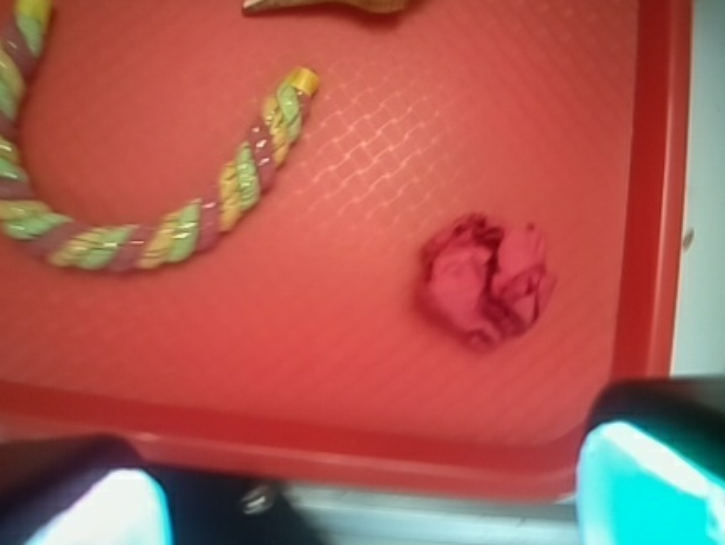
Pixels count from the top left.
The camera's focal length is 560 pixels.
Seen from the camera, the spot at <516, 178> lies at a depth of 23.8 centimeters.
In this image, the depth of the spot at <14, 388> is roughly 22.8 centimeters.
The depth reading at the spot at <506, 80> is 23.9 centimeters.
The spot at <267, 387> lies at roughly 23.1 centimeters from the camera.
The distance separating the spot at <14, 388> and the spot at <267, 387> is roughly 10.5 centimeters.
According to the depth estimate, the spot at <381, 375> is 23.3 centimeters from the camera.
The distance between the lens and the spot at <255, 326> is 23.1 centimeters.
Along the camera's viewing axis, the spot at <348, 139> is 23.4 centimeters out.
